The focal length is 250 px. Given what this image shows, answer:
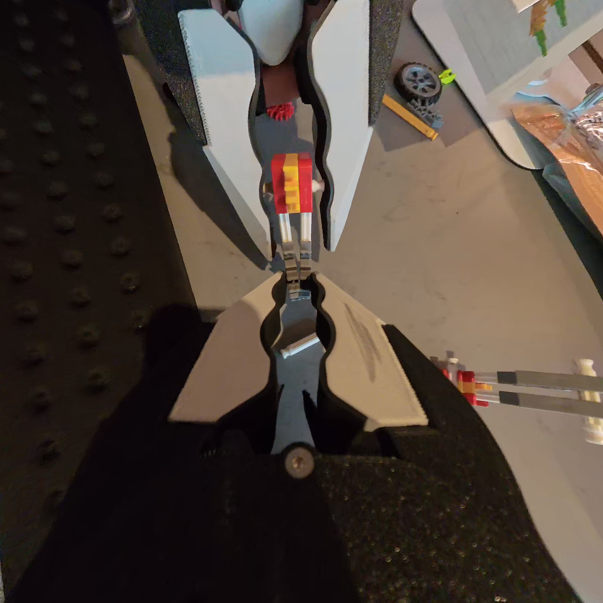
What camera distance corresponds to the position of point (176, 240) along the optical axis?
0.525 feet

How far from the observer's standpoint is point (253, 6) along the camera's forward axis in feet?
0.348

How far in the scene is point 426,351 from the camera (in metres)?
0.174

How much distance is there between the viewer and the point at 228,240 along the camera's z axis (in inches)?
6.76

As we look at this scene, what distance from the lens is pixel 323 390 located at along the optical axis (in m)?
0.074

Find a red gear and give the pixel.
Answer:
(280,111)

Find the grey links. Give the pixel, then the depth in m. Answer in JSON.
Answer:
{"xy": [295, 267], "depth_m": 0.137}

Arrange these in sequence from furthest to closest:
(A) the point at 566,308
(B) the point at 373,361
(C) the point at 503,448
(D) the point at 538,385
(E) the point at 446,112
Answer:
(E) the point at 446,112
(A) the point at 566,308
(C) the point at 503,448
(D) the point at 538,385
(B) the point at 373,361

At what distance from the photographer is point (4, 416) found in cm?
11.2

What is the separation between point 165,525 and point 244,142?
5.04 inches

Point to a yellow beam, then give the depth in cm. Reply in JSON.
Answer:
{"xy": [409, 117], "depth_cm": 22.2}

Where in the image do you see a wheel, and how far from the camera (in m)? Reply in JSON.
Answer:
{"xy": [419, 83], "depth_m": 0.235}

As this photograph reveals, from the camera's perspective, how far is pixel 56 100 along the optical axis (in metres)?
0.153

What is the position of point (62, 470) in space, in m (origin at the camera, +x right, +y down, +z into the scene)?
(-0.104, 0.074, 0.110)

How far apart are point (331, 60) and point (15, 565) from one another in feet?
0.784

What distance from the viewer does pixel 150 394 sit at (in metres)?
0.069

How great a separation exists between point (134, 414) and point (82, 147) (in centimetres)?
17.0

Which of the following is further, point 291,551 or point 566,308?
point 566,308

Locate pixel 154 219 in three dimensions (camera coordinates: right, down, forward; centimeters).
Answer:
(-8.6, -4.8, 14.8)

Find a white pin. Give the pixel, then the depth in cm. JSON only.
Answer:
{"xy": [300, 347], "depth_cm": 15.5}

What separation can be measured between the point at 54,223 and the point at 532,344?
12.47 inches

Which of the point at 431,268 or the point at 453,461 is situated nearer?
the point at 453,461
